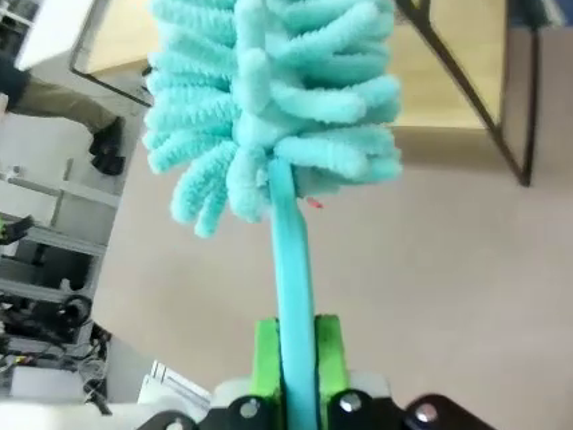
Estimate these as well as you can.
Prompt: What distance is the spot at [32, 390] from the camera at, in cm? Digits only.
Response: 184.2

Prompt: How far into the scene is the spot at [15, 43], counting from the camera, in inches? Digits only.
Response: 153.5

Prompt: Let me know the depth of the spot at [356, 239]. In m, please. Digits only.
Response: 0.620

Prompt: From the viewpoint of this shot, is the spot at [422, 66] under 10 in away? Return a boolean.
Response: false

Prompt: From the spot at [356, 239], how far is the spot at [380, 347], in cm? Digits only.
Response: 14.1

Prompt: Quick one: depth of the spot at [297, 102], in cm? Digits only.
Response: 13.2

